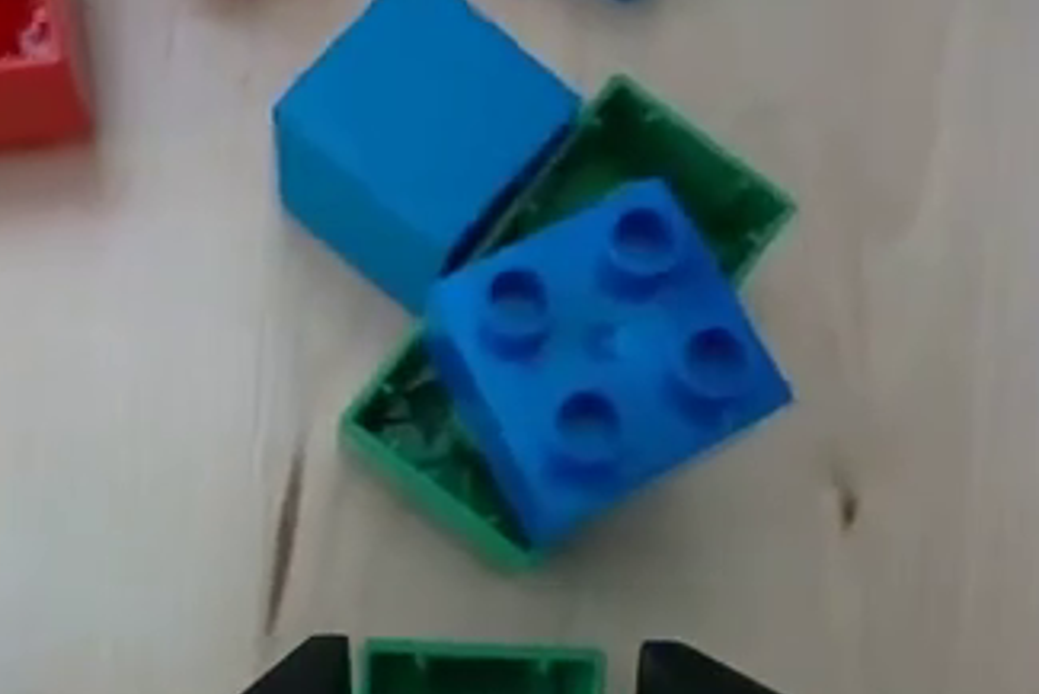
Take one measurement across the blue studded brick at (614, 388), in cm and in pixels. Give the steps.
Real size ≈ 3.1 cm
Edge pixels: (528, 237), (663, 473)
Size in pixels = √((663 − 528)² + (473 − 237)²) = 272 px
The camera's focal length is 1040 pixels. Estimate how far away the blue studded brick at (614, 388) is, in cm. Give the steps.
Distance from the camera = focal length × real size / size in pixels = 1040 × 3.1 / 272 = 11.9 cm
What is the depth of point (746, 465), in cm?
16.2
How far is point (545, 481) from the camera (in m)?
0.116
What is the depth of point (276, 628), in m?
0.154
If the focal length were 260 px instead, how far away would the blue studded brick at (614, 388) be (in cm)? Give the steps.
Distance from the camera = focal length × real size / size in pixels = 260 × 3.1 / 272 = 3.0 cm
